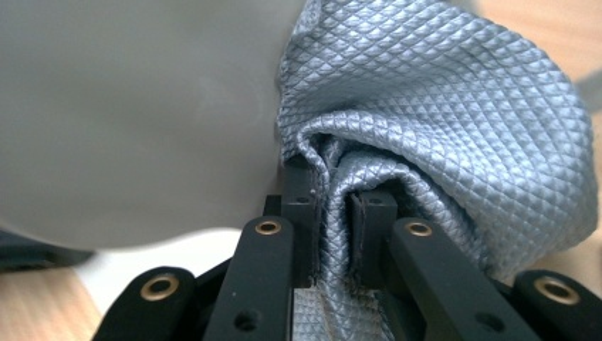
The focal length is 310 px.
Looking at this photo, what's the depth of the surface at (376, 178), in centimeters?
8.6 cm

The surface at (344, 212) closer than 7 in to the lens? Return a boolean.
true

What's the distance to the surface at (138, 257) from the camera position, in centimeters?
16.4 cm

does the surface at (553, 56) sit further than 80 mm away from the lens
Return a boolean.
true

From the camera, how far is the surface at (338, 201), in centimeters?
8.6 cm

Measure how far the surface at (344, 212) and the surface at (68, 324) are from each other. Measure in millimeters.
157 mm

